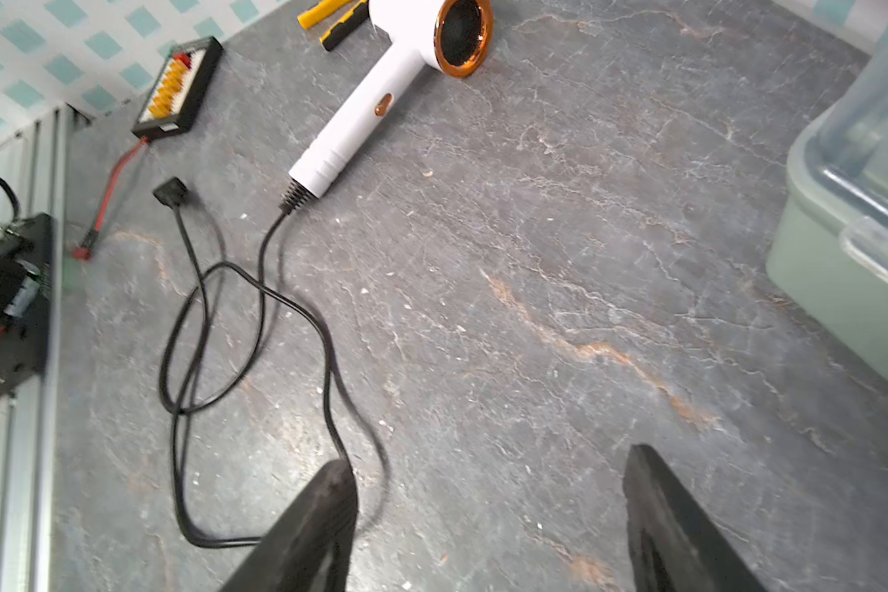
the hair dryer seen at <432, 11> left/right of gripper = left
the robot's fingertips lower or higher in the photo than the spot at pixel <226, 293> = lower
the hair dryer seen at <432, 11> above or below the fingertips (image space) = above
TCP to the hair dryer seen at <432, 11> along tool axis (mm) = 367
